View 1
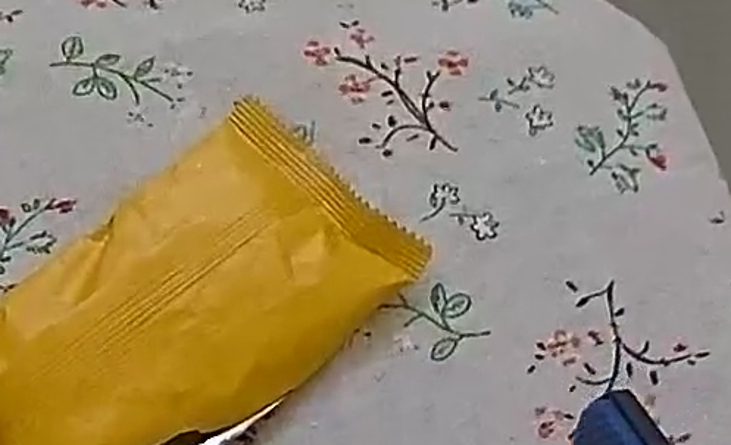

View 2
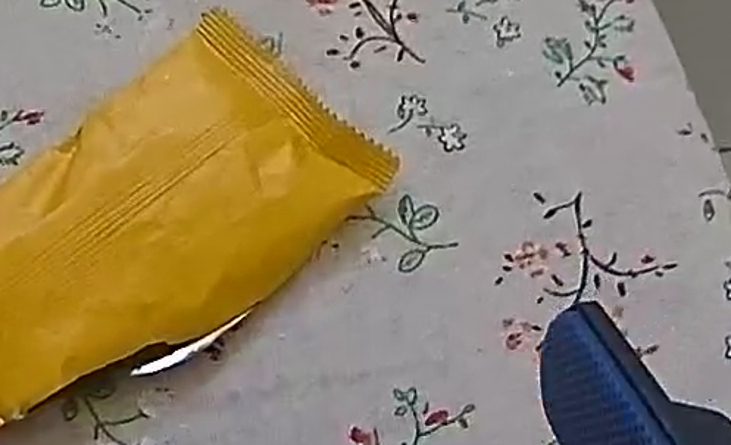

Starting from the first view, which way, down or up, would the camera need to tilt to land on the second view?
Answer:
down
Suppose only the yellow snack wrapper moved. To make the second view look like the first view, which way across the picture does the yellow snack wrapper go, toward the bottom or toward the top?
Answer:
toward the bottom
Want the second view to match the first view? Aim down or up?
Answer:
up
